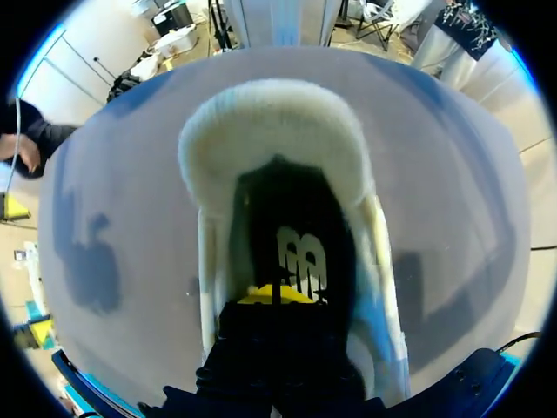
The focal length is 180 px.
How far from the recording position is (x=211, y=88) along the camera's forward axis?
17.1 cm

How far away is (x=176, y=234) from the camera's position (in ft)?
0.497

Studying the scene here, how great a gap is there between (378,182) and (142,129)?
0.277m

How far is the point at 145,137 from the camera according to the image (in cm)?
16.9

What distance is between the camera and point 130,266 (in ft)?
0.492

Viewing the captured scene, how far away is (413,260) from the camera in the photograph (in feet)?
0.447

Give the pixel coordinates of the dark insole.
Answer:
[301,252]

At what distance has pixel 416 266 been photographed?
135 millimetres

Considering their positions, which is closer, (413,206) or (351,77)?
(413,206)

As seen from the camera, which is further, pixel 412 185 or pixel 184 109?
pixel 184 109

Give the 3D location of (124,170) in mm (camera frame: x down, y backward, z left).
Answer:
(-53, -165, 190)

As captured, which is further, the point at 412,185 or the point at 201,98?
the point at 201,98

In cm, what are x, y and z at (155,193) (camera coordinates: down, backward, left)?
(-2.0, -15.8, 12.5)

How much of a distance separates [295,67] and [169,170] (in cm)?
18.6

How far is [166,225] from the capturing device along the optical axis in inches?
6.03

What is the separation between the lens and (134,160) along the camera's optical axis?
166 millimetres

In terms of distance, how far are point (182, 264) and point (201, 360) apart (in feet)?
0.352

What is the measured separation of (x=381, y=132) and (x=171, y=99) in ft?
0.825
